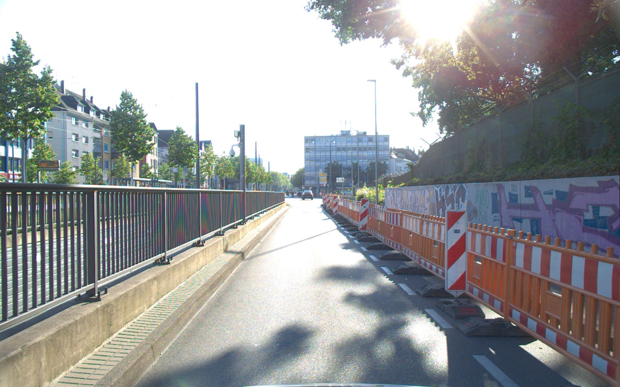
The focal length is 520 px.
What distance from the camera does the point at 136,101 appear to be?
2613 centimetres

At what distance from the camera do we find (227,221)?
523 inches

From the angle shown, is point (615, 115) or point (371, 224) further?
point (371, 224)

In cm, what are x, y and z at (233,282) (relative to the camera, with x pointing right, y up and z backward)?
(-135, -145, -861)

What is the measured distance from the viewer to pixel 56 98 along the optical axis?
16.6 metres

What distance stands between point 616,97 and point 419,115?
40.0 metres

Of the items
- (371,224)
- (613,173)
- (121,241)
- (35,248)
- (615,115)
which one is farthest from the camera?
(371,224)

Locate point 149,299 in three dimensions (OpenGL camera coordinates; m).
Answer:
(-1.86, -1.17, -5.86)

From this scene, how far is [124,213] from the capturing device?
5.62 metres

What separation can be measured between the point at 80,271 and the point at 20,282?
82 cm

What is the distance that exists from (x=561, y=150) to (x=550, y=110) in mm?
1448

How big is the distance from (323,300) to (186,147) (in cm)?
3007

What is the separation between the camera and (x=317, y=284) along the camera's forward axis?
8609 millimetres

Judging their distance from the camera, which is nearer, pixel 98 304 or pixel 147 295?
pixel 98 304

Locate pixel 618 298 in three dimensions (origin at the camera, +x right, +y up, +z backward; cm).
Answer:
(228, -77, -391)

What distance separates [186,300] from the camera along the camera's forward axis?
644 centimetres

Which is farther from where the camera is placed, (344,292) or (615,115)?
(615,115)

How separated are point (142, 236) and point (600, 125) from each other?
10.4m

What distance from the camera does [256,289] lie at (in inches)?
321

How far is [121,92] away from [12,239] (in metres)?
24.3

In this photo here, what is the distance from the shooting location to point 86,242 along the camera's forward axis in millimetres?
4626

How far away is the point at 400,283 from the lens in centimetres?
875

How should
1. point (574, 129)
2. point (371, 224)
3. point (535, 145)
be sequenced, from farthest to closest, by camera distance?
point (371, 224)
point (535, 145)
point (574, 129)
